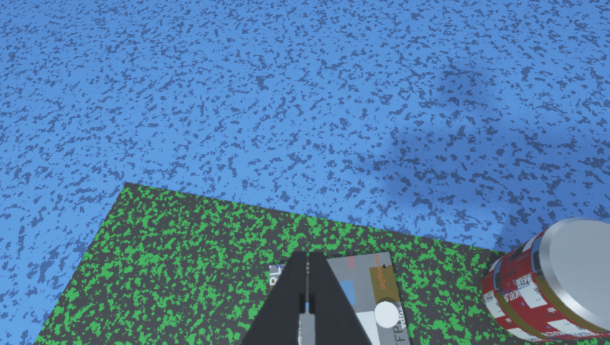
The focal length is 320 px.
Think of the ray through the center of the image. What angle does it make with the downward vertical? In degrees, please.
31°
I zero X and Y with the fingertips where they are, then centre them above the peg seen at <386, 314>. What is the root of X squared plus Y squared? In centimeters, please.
5.6 centimetres
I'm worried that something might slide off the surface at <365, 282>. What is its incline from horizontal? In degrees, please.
0°
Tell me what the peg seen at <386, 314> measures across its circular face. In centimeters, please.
2.1 centimetres
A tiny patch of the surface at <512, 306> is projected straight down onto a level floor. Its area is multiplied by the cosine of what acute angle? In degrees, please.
90°
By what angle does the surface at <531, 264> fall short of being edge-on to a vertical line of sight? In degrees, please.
0°
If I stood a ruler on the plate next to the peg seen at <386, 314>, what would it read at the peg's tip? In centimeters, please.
0.8 centimetres
